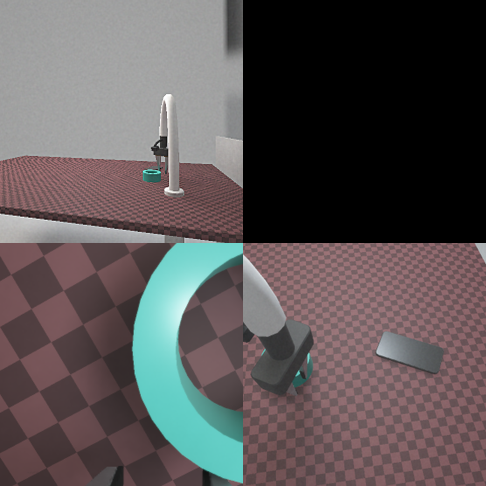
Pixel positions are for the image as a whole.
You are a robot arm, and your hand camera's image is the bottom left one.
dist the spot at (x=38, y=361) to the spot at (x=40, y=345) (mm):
8
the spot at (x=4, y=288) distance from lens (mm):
188
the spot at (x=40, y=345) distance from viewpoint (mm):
190
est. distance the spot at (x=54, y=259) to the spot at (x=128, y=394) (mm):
77
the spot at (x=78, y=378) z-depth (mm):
189
